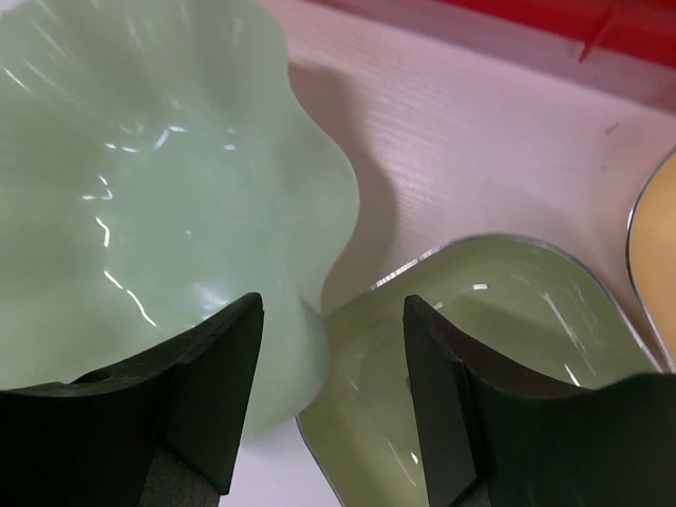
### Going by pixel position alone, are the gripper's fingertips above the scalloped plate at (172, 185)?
No.

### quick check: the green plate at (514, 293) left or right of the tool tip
Right.

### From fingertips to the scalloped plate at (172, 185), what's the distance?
14.4 centimeters.

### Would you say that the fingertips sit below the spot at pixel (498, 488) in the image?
No.

